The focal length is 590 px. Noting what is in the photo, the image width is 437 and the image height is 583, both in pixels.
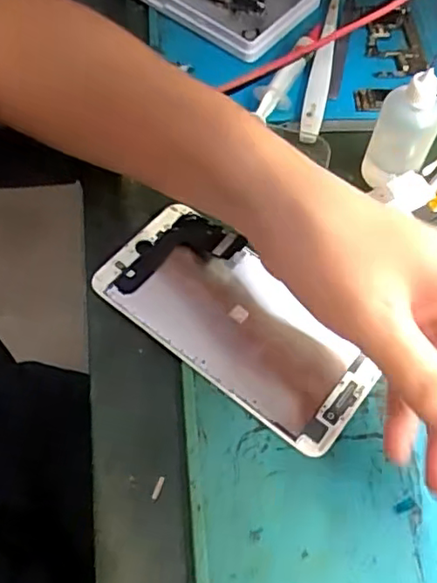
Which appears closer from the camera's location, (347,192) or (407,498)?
(347,192)

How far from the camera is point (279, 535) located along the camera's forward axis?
271 millimetres

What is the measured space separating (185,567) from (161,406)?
0.076 metres

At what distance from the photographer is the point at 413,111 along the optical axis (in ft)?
1.042

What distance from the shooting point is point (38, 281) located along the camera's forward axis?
50.25 inches

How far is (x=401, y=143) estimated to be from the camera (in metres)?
0.340

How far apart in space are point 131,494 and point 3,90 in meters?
0.227

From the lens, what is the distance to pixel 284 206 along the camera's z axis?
22.8 centimetres

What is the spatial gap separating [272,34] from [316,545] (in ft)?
1.104

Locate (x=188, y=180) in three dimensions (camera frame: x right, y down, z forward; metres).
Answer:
(-0.013, -0.053, 0.281)

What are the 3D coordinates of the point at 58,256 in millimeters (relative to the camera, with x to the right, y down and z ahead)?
(-335, -75, 1277)

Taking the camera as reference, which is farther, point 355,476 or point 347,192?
point 355,476

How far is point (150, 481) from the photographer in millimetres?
285

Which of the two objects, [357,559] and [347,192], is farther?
[357,559]

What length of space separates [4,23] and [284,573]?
1.015 ft

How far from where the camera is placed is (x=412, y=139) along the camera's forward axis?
0.332 metres

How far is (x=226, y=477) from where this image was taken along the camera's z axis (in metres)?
0.285

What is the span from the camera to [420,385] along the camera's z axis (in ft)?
0.693

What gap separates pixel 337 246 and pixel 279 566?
0.492 feet

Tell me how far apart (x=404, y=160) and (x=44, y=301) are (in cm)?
104.9

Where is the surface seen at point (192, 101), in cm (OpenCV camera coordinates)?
(-1.1, -8.6, 26.6)
